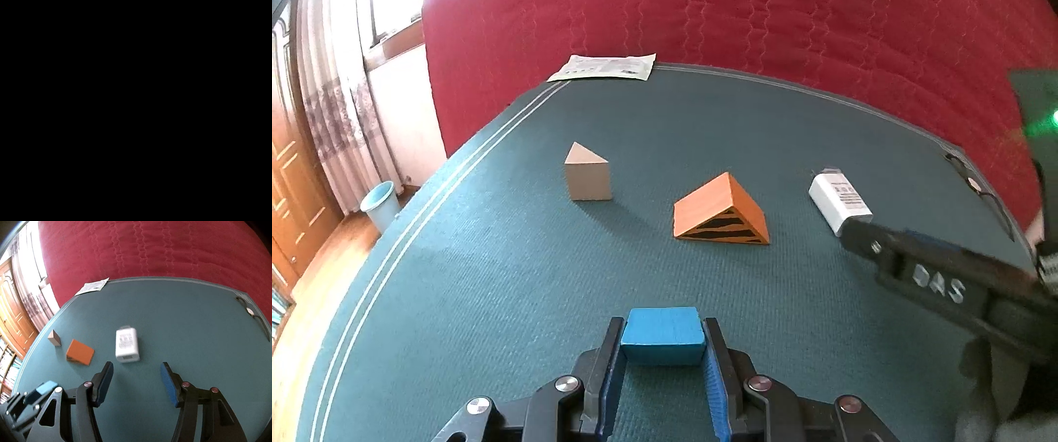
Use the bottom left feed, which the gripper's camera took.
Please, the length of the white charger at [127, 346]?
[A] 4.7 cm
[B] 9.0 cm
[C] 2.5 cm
A
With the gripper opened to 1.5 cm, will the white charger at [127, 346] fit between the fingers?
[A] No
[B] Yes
A
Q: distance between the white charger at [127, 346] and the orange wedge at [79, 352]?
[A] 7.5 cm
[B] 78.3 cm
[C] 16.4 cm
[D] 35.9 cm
A
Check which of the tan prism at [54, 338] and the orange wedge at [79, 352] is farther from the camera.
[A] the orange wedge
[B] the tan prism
B
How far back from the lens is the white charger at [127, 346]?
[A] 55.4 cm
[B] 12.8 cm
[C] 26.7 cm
B
